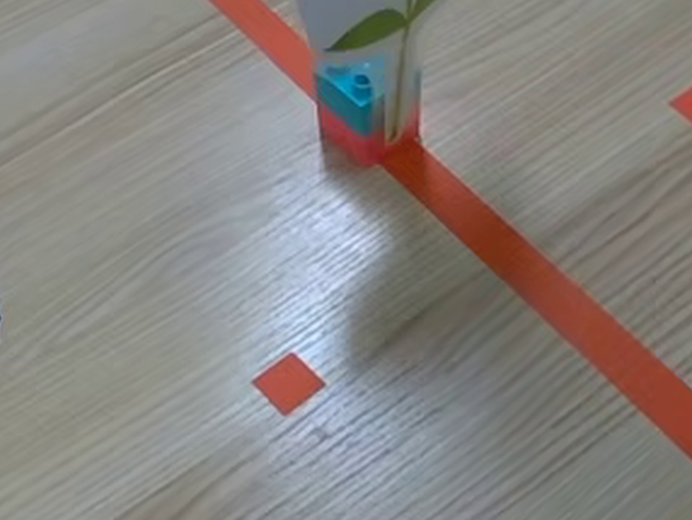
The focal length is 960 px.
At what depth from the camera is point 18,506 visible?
0.33 meters

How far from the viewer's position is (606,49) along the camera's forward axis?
0.44 m

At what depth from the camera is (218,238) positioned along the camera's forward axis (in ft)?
1.29

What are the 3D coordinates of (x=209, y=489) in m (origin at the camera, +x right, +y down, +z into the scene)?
(-0.048, 0.081, 0.333)

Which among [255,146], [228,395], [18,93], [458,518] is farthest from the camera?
[18,93]

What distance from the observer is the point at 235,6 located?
476 mm

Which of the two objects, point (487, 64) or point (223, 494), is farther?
point (487, 64)

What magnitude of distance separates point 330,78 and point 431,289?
0.313ft

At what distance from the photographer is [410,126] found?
0.41 metres

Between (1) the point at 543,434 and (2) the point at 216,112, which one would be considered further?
(2) the point at 216,112

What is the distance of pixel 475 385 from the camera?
1.151 ft

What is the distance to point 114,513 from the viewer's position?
32.9 cm

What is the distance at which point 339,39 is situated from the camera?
0.34 meters

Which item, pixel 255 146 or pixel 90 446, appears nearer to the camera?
pixel 90 446

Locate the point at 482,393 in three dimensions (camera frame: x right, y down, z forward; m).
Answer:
(0.049, 0.048, 0.349)

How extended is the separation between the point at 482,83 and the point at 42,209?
0.671 feet

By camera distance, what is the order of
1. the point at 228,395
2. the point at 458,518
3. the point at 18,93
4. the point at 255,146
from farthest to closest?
1. the point at 18,93
2. the point at 255,146
3. the point at 228,395
4. the point at 458,518

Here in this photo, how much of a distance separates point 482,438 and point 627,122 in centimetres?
16.3

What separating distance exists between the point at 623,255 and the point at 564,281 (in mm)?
26

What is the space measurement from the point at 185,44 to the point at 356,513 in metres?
0.25

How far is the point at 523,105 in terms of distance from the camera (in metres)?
0.43

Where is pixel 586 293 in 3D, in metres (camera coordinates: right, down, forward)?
(0.091, 0.013, 0.370)

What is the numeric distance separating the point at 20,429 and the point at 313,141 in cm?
17.4
